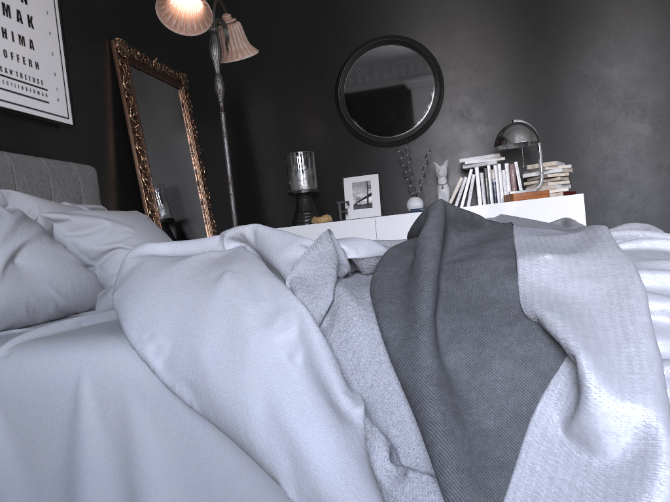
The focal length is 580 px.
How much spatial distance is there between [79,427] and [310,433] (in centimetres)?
60

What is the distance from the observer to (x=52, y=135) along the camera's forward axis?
311 centimetres

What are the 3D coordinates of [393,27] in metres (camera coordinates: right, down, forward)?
(0.49, -1.98, 4.88)

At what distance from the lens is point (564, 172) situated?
4.33 m

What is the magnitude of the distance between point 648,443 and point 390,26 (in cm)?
465

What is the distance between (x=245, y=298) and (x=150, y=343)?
0.75 ft

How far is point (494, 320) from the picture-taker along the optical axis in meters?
1.04

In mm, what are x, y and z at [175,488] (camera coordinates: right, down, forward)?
(-347, 491, 1259)

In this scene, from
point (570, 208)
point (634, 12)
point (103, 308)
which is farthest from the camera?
point (634, 12)

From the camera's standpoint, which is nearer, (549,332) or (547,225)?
(549,332)

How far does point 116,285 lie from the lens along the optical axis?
150 centimetres

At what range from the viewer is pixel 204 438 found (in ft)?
4.06

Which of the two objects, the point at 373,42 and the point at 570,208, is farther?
the point at 373,42

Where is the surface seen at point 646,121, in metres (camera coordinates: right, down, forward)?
(2.43, -1.10, 4.52)

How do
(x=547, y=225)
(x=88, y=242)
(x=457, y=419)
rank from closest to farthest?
1. (x=457, y=419)
2. (x=547, y=225)
3. (x=88, y=242)

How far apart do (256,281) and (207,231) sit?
3367 millimetres

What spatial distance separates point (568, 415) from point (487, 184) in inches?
147

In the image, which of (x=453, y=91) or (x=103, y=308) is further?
(x=453, y=91)

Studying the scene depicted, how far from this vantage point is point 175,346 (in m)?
1.23

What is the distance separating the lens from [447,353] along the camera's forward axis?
1013mm

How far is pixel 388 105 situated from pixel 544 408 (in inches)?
168

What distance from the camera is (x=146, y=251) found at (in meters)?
1.60

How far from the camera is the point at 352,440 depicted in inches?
37.8
